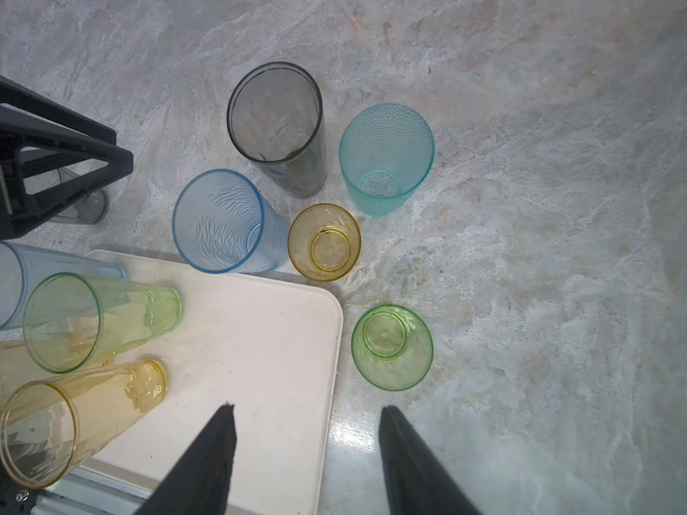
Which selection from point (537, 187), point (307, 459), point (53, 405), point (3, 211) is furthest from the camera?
point (537, 187)

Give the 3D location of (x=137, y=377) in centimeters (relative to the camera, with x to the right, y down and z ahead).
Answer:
(-24.3, 13.2, 31.5)

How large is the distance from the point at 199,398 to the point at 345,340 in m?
0.20

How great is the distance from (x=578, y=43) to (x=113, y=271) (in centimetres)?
64.1

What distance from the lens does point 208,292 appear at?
1.207 feet

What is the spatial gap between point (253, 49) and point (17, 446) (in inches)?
19.68

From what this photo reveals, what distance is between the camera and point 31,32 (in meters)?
0.43

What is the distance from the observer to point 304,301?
36.2cm

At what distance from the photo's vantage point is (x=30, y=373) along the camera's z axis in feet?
0.85

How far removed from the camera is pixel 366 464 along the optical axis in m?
0.34

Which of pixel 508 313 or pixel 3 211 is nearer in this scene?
pixel 3 211

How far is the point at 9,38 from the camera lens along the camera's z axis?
43.0cm

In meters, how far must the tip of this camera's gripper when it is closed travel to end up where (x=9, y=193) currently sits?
0.20

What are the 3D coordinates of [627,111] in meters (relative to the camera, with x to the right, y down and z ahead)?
(0.321, -0.155, 0.369)

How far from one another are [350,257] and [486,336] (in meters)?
0.18

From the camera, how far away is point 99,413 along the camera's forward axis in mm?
248

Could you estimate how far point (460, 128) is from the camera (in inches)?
14.84

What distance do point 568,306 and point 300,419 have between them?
329 mm

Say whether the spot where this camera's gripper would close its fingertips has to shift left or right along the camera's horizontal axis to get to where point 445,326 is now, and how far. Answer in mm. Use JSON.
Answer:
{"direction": "right", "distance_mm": 127}

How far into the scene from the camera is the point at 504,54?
15.10 inches

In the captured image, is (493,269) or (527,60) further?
(527,60)

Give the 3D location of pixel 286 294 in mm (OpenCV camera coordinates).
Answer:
(-75, 44, 364)

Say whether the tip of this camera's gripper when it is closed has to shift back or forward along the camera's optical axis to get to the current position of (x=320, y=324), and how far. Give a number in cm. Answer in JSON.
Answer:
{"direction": "forward", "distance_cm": 26.4}

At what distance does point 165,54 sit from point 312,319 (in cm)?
42.9

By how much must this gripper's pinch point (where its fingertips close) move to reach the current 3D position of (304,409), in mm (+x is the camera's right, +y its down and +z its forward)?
(-39, 122, 254)

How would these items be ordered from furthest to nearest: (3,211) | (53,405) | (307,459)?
(307,459) > (53,405) > (3,211)

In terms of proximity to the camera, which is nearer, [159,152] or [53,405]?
[53,405]
